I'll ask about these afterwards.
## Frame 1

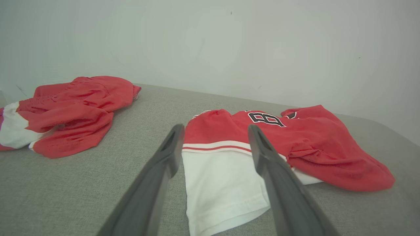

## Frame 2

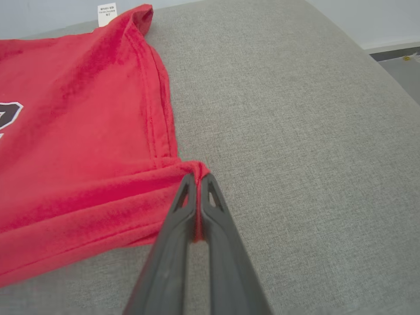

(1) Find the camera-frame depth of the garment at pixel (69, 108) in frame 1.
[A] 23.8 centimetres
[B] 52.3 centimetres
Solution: A
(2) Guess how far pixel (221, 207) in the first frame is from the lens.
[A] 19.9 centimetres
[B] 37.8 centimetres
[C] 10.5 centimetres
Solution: A
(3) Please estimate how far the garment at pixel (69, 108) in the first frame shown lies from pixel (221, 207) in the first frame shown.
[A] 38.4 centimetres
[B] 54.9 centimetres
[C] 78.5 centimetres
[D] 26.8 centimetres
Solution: D
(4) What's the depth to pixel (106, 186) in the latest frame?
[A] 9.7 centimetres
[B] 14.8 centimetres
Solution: B
